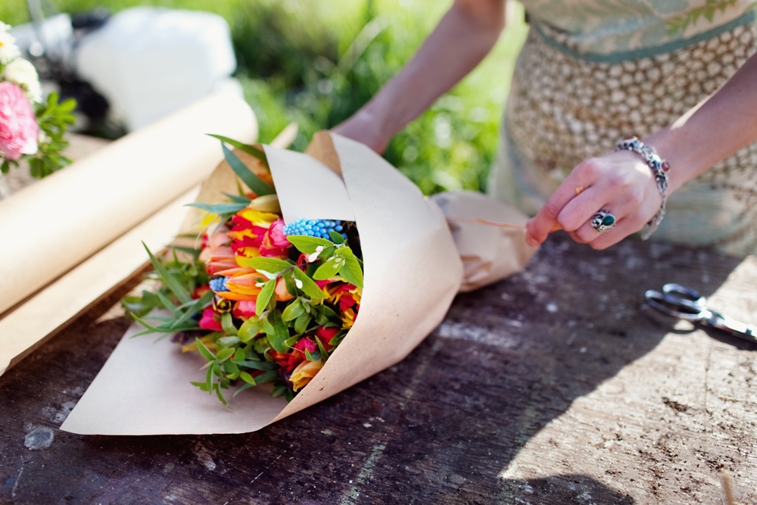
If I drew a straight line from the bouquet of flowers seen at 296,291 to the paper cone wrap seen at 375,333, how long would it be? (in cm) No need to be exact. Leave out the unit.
6

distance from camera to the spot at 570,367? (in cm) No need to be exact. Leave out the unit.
55

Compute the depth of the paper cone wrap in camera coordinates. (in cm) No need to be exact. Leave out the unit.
50

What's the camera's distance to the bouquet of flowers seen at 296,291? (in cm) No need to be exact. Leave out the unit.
49

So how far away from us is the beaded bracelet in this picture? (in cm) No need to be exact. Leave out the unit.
52

